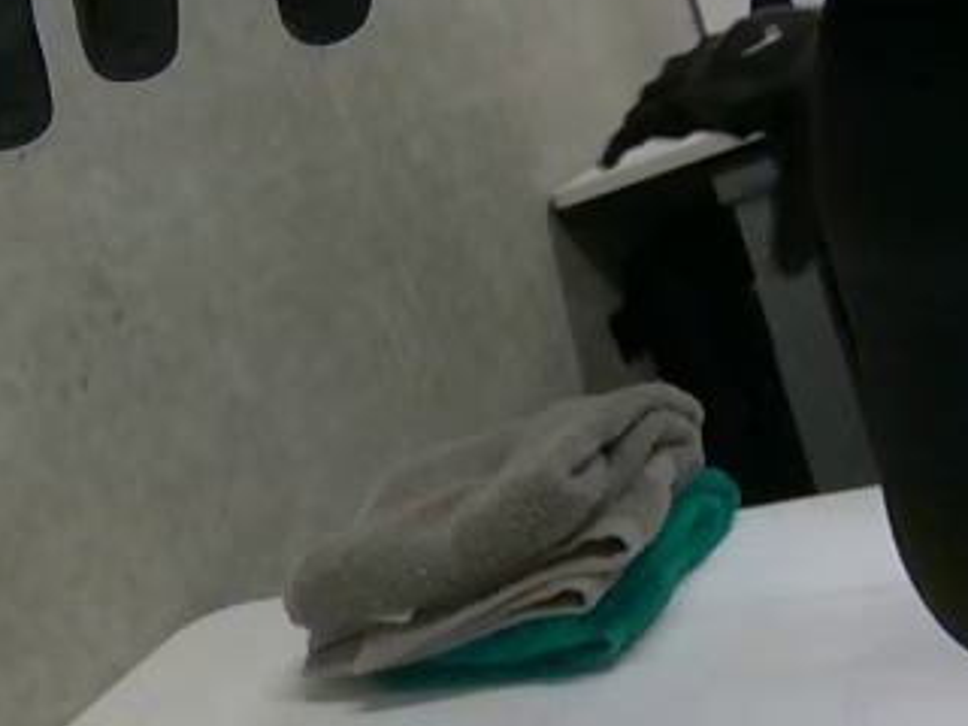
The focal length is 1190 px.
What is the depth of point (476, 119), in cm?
158.0
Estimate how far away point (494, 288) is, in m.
1.53
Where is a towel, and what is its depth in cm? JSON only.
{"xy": [512, 527], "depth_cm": 57.2}
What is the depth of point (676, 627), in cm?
60.2
